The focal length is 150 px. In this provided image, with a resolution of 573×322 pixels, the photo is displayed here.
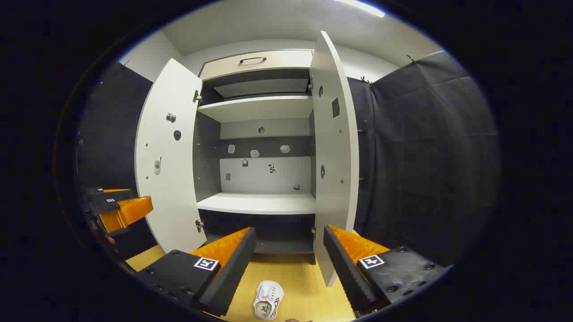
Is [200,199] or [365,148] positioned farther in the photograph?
[365,148]

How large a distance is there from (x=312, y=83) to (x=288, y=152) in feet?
1.333

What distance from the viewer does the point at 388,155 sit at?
84.7 cm

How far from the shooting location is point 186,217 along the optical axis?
38.0 centimetres

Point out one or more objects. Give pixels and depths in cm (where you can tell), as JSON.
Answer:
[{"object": "floor", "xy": [295, 277]}, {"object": "cabinet", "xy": [258, 204], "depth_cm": 53.4}]

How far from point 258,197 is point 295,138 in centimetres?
38.7

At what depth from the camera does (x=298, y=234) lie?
592 millimetres

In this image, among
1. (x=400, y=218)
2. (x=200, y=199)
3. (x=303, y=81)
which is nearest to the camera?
(x=200, y=199)

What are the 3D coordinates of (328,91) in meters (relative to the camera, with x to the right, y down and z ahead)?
(0.095, -0.191, 0.277)

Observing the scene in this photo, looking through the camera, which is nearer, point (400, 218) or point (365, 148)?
point (400, 218)

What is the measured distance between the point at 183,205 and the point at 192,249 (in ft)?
0.670

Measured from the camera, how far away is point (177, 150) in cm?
36.9

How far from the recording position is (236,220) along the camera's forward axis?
0.733 metres

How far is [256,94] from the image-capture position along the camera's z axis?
2.284 feet

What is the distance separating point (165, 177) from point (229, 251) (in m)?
0.382

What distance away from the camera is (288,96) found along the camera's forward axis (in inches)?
19.04

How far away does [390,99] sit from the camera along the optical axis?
2.512 ft

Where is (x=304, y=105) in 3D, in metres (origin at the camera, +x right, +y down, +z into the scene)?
(0.072, -0.283, 0.555)
